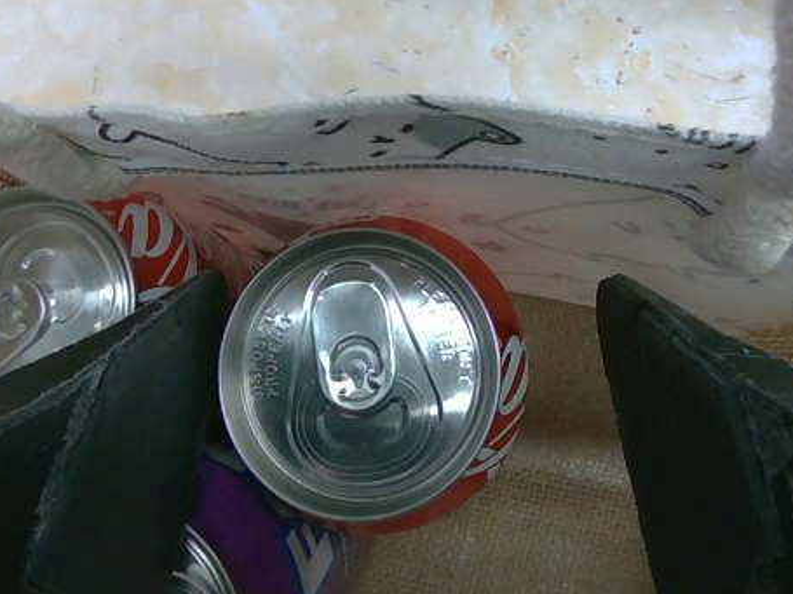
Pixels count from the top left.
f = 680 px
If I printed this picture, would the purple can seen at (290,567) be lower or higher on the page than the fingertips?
lower
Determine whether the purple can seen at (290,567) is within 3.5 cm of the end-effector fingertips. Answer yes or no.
no
